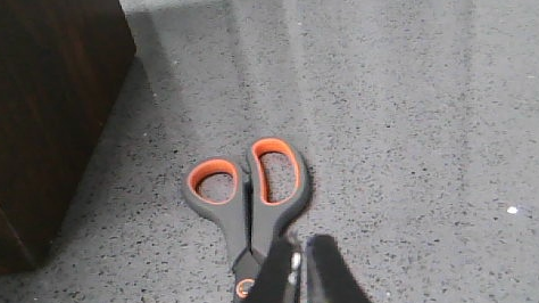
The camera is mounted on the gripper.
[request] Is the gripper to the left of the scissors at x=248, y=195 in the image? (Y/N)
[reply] N.
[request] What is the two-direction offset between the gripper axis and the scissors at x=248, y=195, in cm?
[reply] left 3.0, then down 8.6
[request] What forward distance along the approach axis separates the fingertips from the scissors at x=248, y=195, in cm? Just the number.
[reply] 20.0
